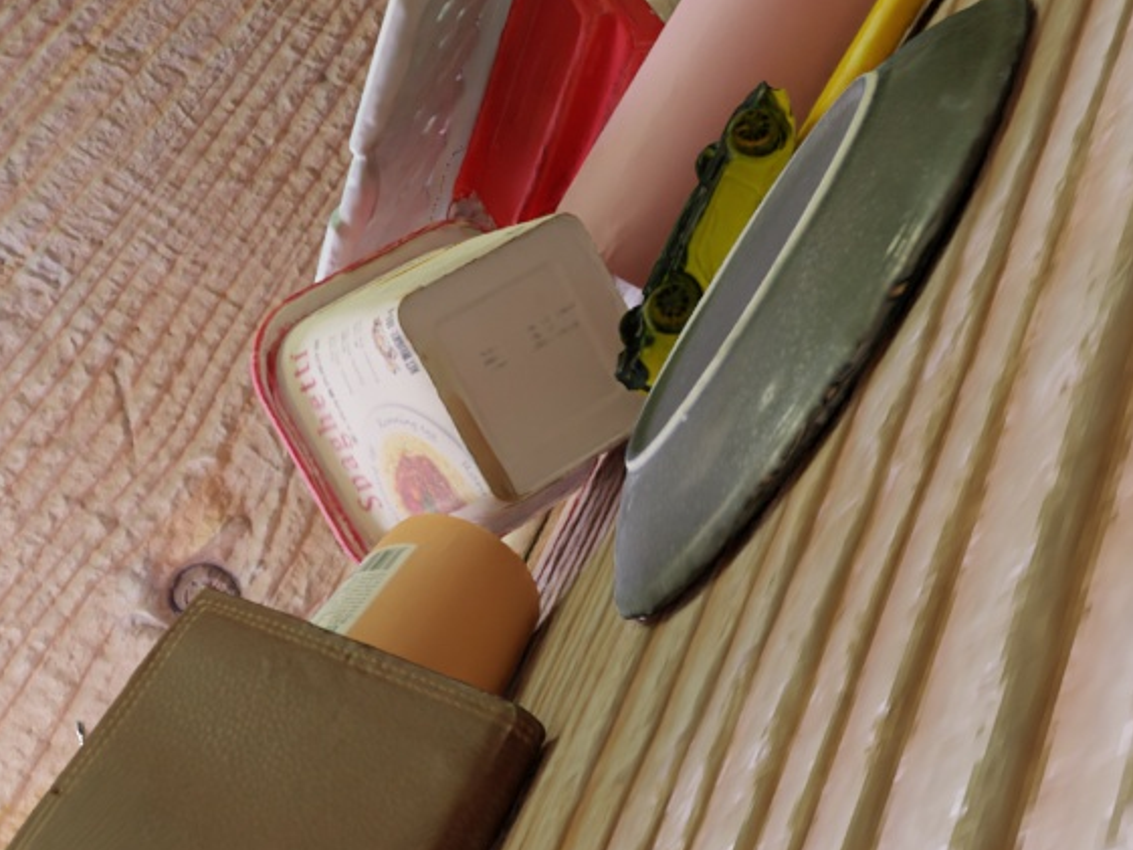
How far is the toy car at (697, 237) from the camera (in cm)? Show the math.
Opposite edges: (785, 96), (618, 375)
Real size ≈ 10.0 cm
Size in pixels = sqrt((785 - 618)^2 + (375 - 96)^2) = 325 px
Focal length ≈ 1850 px
Distance = focal length * real size / size in pixels = 1850 * 10.0 / 325 = 56.9 cm
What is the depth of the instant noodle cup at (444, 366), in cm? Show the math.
Opposite edges: (289, 458), (623, 293)
Real size ≈ 13.1 cm
Size in pixels = sqrt((623 - 289)^2 + (458 - 293)^2) = 373 px
Distance = focal length * real size / size in pixels = 1850 * 13.1 / 373 = 65.0 cm
